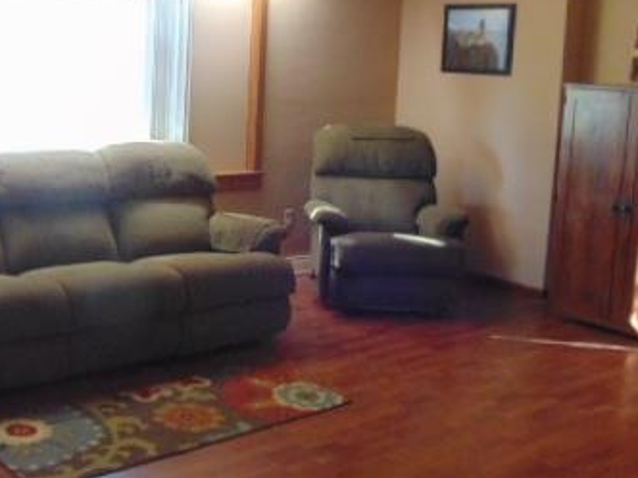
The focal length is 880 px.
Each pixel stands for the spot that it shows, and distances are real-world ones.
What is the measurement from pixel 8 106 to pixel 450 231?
260 centimetres

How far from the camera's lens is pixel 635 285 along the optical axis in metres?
5.03

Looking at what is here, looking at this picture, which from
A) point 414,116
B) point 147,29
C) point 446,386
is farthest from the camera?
point 414,116

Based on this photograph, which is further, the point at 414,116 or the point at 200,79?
the point at 414,116

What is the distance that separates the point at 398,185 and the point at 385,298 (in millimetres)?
856

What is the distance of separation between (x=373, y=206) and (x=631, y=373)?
179 cm

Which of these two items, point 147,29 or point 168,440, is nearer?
point 168,440

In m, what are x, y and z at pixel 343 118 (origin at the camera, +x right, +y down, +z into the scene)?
(0.16, -0.86, 6.20)

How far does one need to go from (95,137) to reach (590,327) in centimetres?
306

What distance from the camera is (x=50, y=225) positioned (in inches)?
164

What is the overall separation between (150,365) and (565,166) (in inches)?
106

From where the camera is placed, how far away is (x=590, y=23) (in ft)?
18.4

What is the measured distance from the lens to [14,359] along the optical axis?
11.6 feet

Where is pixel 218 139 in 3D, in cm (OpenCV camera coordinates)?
(-65, -64, 559)

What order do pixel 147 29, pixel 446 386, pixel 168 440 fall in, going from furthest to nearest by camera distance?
pixel 147 29
pixel 446 386
pixel 168 440

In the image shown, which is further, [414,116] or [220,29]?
[414,116]

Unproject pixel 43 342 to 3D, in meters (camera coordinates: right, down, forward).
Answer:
(-1.16, 0.44, 3.62)

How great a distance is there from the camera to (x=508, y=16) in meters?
5.77

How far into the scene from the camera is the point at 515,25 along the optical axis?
18.9ft

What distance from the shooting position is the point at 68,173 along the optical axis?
429cm

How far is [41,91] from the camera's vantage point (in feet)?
15.5

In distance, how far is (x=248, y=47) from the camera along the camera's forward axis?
5.59 meters

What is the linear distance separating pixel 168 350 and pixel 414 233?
6.38 ft
